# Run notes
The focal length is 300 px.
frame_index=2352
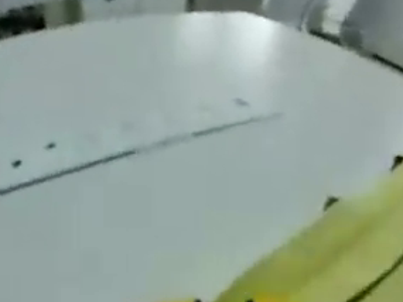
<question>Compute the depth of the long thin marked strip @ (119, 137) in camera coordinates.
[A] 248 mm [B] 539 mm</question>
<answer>A</answer>
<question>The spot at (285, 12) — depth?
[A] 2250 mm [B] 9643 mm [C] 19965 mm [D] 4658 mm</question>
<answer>A</answer>
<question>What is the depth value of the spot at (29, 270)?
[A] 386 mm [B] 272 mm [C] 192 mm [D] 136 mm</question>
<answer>D</answer>
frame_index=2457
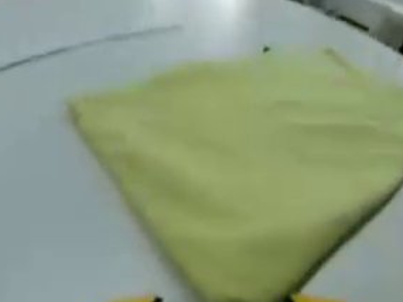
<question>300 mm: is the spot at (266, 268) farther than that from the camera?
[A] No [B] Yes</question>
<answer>A</answer>
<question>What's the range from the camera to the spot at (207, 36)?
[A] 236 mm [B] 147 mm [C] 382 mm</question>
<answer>C</answer>
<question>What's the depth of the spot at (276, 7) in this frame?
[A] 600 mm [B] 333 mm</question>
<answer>A</answer>
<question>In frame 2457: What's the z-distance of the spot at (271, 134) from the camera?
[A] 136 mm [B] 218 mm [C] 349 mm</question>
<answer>B</answer>
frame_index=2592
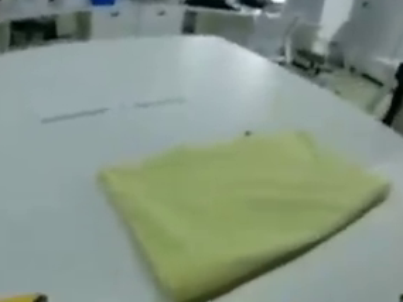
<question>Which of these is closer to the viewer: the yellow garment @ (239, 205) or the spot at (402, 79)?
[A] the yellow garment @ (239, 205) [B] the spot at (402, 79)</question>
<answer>A</answer>
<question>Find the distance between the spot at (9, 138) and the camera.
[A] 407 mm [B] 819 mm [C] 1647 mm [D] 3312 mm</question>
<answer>A</answer>
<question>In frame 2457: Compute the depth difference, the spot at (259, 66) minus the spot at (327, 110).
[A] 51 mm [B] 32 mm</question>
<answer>A</answer>
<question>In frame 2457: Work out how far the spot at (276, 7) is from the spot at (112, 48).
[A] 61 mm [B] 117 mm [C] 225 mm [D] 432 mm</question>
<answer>D</answer>
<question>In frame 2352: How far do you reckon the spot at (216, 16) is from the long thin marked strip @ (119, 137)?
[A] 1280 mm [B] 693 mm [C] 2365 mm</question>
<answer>B</answer>
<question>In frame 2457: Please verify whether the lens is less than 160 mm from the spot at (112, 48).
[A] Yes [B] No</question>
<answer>B</answer>
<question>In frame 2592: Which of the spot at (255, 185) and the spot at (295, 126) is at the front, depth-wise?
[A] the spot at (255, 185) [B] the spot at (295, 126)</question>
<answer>A</answer>
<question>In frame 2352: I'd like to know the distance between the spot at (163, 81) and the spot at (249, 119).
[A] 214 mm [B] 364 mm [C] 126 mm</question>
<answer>C</answer>
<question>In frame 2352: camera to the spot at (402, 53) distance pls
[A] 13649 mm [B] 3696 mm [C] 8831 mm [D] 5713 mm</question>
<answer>B</answer>
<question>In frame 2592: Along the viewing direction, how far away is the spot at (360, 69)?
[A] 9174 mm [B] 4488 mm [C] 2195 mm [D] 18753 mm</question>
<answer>B</answer>
